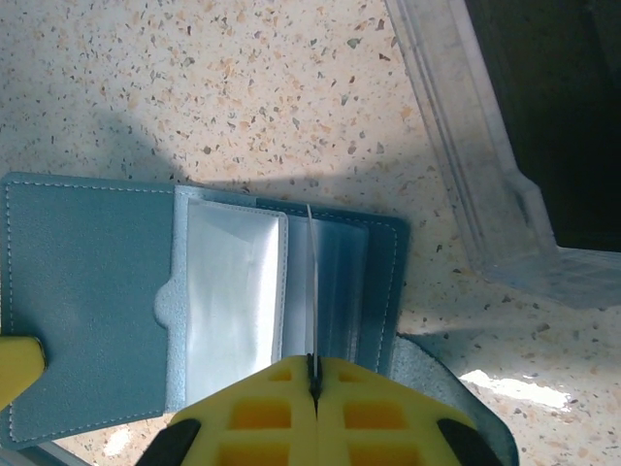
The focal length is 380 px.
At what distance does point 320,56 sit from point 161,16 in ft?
0.255

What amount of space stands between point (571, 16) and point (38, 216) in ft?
0.591

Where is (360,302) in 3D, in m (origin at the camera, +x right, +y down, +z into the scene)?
(0.016, 0.022, 0.126)

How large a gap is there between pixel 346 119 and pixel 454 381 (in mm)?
93

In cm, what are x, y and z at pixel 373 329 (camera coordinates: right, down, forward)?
(2.1, 3.1, 12.8)

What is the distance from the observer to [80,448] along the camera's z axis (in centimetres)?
22.7

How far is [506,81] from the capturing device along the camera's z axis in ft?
0.353

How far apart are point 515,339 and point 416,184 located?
2.23 inches

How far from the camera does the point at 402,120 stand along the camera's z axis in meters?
0.122

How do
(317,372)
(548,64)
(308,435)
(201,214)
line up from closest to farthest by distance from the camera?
1. (308,435)
2. (317,372)
3. (548,64)
4. (201,214)

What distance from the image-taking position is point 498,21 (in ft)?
0.349

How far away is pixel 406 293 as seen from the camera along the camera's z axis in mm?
129

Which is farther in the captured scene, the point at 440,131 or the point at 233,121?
the point at 233,121

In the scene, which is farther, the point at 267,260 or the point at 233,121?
the point at 233,121

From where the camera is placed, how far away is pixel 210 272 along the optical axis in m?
0.147

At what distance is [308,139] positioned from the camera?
0.137 metres

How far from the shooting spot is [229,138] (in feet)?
0.496
